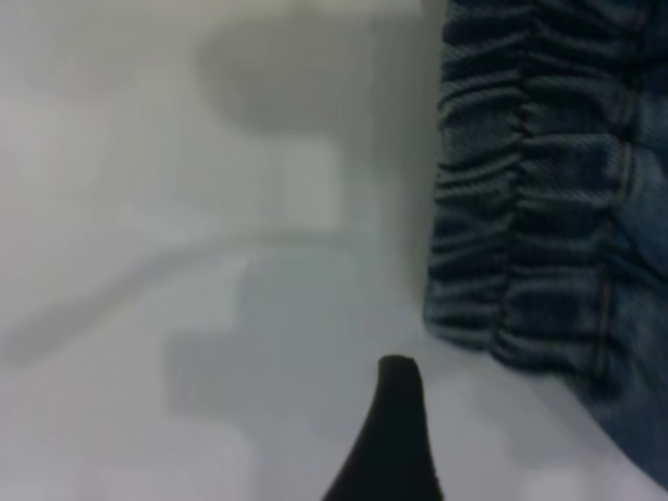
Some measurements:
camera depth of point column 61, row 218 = 24 cm.
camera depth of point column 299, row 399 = 25 cm.
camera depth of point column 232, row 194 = 24 cm.
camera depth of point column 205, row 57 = 24 cm.
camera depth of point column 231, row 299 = 25 cm.
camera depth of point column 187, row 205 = 24 cm.
